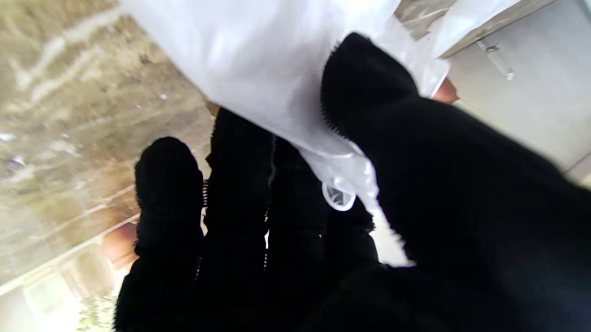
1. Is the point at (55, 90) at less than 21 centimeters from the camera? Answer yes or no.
Yes
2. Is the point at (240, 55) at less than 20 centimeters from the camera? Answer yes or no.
Yes
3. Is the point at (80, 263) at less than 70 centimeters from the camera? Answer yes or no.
Yes
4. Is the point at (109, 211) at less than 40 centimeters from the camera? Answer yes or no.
Yes
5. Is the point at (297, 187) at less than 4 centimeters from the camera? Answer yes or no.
No
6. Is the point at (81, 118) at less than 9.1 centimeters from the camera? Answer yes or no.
No
